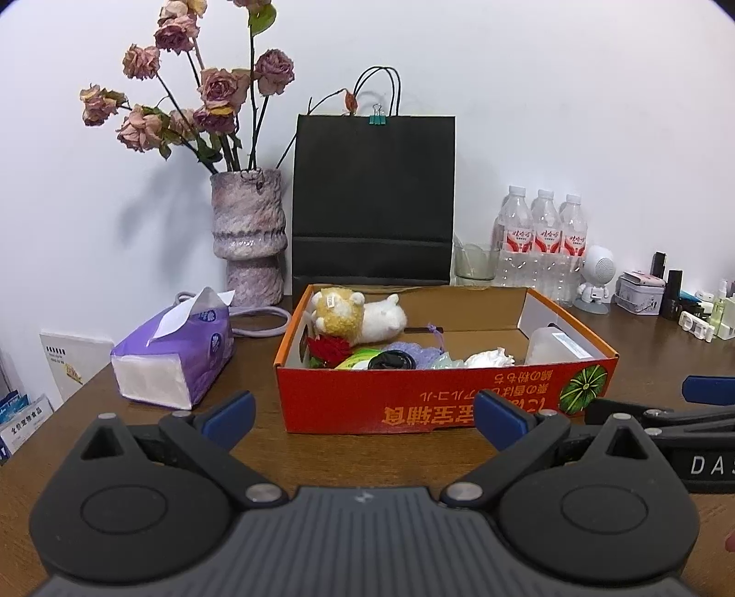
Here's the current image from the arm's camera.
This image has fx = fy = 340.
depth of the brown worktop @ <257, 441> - 0.279 m.
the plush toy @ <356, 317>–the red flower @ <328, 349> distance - 0.046 m.
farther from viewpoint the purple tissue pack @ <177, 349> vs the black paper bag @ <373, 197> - The black paper bag.
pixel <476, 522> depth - 0.050 m.
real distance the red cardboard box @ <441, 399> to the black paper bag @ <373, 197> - 0.342 m.
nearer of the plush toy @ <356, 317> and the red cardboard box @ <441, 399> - The red cardboard box.
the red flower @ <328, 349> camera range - 0.374 m.
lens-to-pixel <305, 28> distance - 0.490 m.
